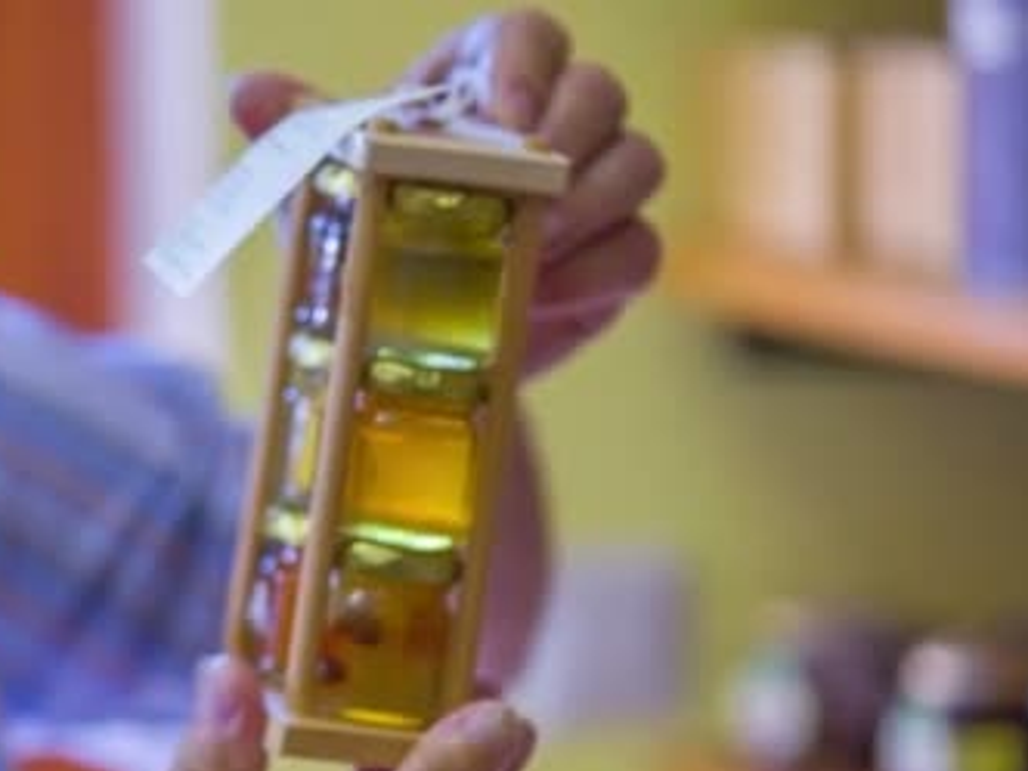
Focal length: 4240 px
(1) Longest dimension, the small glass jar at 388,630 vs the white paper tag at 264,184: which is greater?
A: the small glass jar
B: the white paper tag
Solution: B
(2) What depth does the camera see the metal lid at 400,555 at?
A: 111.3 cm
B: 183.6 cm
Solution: A
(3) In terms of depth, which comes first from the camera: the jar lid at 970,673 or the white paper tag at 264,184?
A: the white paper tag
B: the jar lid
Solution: A
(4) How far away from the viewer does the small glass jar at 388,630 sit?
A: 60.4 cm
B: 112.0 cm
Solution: B
